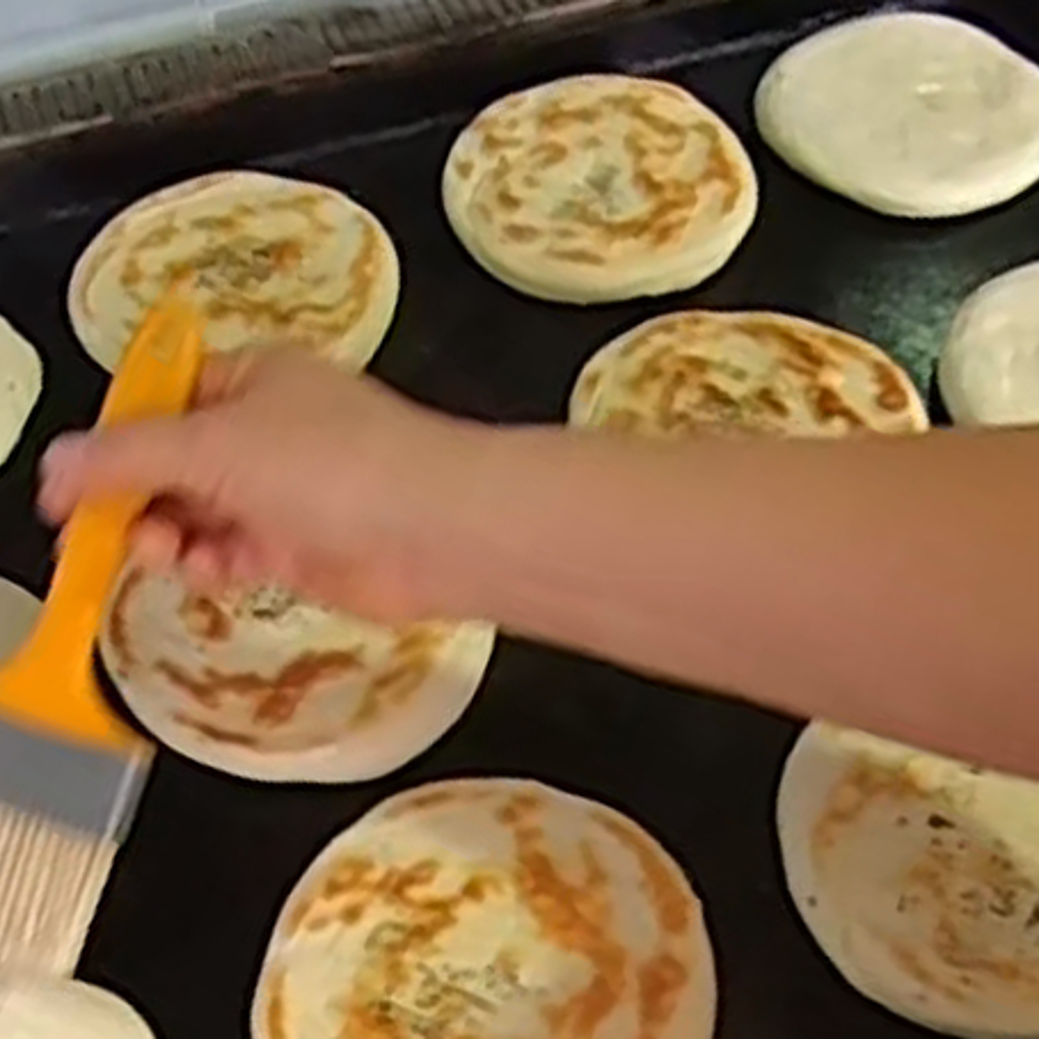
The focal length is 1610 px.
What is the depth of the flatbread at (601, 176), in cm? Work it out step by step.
Endpoints: (442, 190), (758, 190)
Real size ≈ 13.3 cm
Size in the image = 758 - 442 = 316 px
Depth = focal length · real size / size in the image = 1610 · 13.3 / 316 = 67.8 cm
